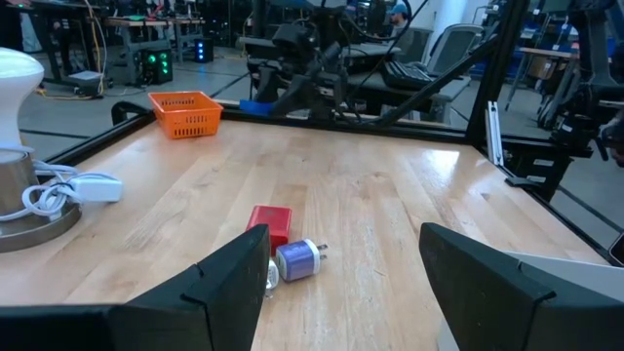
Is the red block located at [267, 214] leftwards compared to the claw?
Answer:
Yes.
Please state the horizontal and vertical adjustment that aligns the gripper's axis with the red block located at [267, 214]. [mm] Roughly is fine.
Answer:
left: 62 and down: 100
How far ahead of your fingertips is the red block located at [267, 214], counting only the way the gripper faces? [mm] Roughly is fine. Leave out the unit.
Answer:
216
